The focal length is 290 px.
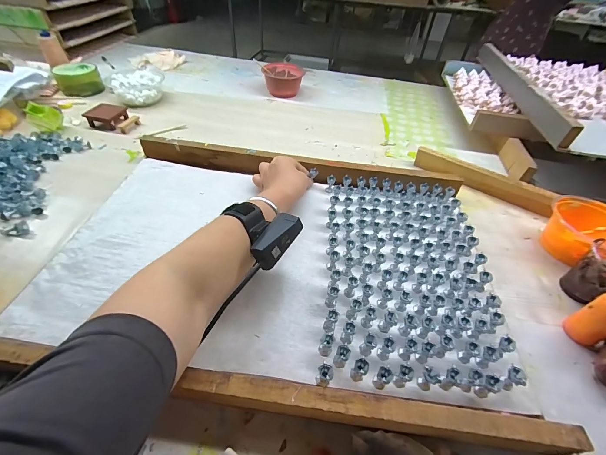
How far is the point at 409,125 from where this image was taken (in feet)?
2.520

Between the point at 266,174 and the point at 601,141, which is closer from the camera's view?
the point at 266,174

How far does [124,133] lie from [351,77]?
0.760 m

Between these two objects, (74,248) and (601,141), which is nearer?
(74,248)

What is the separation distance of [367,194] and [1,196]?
1.920ft

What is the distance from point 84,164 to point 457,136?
2.782 feet

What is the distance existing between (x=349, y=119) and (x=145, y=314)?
694mm

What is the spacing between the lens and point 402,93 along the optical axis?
925 mm

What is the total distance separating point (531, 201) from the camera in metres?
0.523

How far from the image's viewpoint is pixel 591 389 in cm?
32.2

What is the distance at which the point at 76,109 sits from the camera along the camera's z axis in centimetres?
69.5

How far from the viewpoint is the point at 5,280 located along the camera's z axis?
361 millimetres

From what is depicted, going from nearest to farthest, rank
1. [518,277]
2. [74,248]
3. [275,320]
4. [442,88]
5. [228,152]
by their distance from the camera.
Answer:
[275,320]
[74,248]
[518,277]
[228,152]
[442,88]

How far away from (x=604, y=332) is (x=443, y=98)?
80.9 centimetres

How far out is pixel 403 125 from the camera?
2.489 ft

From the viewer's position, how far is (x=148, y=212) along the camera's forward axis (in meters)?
0.450

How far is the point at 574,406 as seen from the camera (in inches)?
12.01

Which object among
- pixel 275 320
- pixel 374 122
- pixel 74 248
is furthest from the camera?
pixel 374 122

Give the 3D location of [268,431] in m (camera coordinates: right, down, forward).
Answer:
(-0.033, 0.195, 0.273)

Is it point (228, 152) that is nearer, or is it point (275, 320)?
point (275, 320)

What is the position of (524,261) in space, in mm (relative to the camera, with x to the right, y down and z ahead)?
(352, 54, 454)

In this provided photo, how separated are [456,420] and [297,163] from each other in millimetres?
406

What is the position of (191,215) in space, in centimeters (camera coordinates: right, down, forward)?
(-17.7, -1.8, 45.5)
